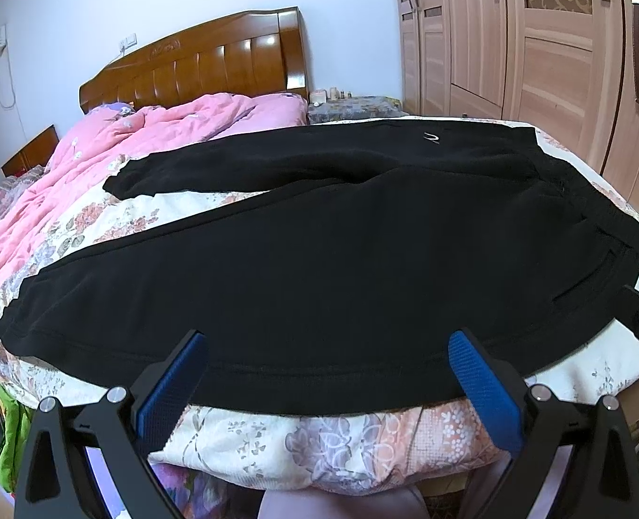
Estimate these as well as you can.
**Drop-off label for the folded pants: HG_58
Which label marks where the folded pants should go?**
The folded pants should go to HG_58.

**Depth to the spot at pixel 367,221, please. Give it in mm. Roughly is fine. Just the number.**
265

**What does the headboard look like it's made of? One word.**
Wood

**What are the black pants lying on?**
On the bed, over the sheet

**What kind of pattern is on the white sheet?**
It has a floral print.

**Depth to the black pants at 331,262, please. Give it in mm. Roughly is fine. Just the number.**
241

**What's the distance from my viewpoint to the pink quilt at 151,134 (mm)? Roughly is fine. Just the number.**
957

**For this image, determine the depth of the spot at pixel 285,431. Give it in mm. Roughly is fine. Just the number.**
154

